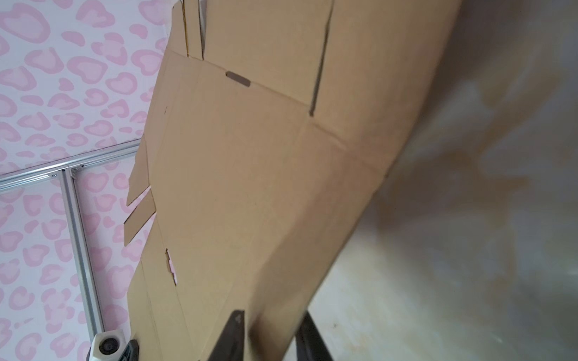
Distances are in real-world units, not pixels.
dist point (x=405, y=287) to point (x=301, y=345) = 53 millimetres
range offset point (x=433, y=342) behind point (x=301, y=345) = 24 millimetres
camera-to-point (x=277, y=350) distance = 77 millimetres
point (x=433, y=225) camera distance = 82 millimetres
